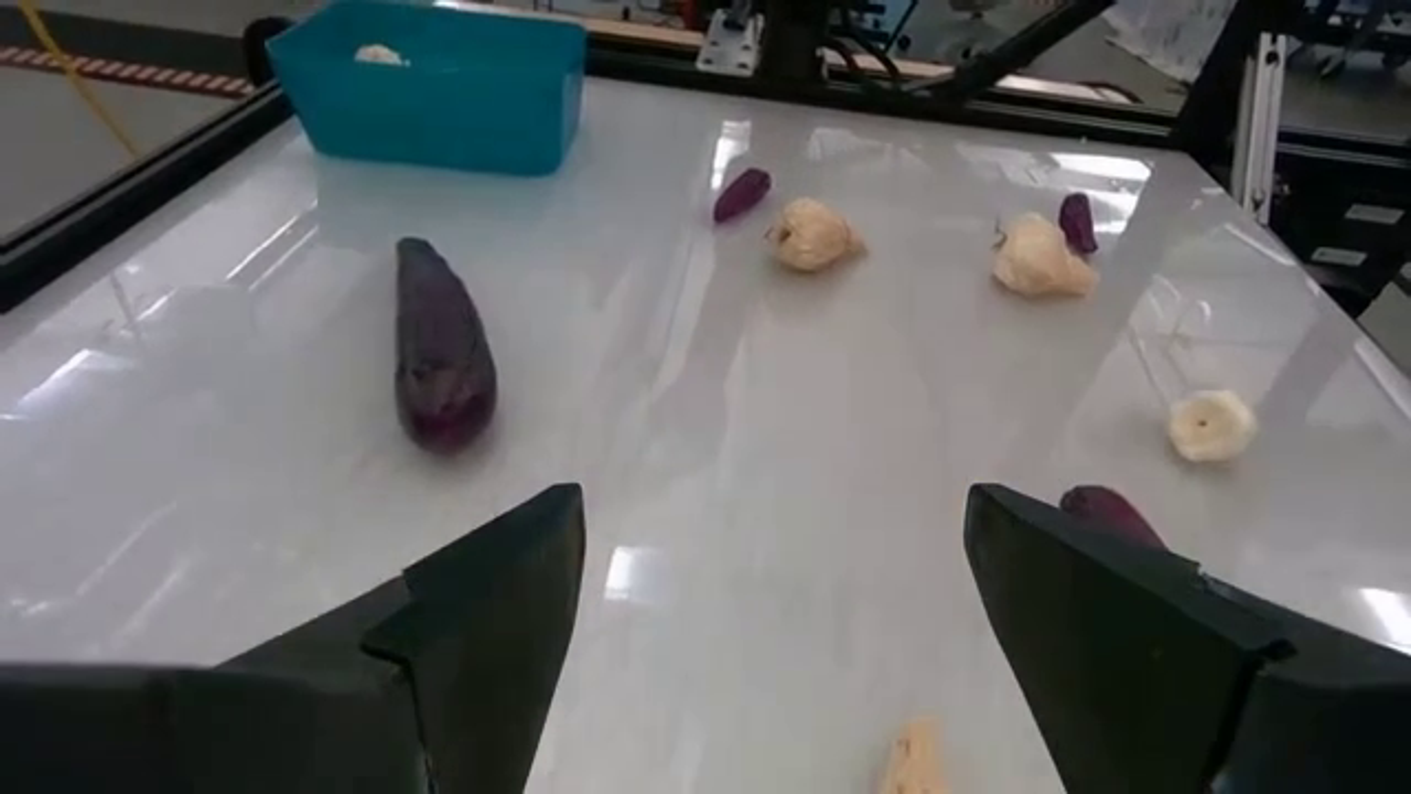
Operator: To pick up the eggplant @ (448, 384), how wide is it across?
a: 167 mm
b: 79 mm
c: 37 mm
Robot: c
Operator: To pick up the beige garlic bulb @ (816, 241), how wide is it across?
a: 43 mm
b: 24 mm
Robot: a
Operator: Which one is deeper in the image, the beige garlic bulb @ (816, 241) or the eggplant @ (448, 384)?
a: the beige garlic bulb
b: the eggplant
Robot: a
